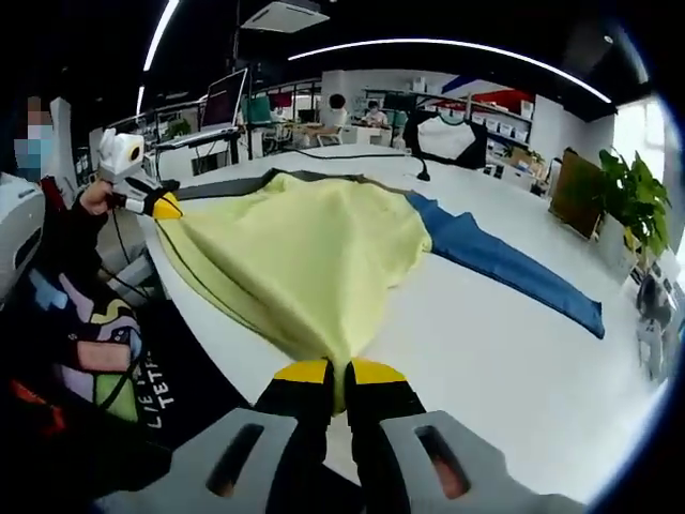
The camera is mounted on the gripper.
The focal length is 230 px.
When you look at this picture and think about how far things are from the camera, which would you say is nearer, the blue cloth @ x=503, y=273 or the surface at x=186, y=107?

blue cloth @ x=503, y=273

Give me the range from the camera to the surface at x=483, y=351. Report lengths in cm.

14.5

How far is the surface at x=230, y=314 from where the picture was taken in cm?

16.6

